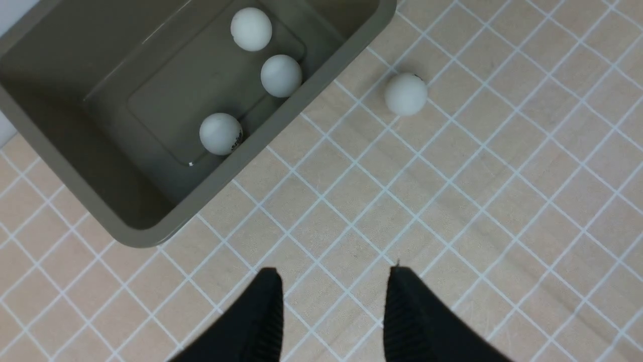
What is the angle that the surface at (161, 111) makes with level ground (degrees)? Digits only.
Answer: 0
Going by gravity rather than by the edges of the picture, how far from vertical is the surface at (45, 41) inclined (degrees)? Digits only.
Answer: 18
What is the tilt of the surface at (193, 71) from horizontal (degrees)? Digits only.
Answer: 0
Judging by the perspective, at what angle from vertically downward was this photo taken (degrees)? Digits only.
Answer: 11
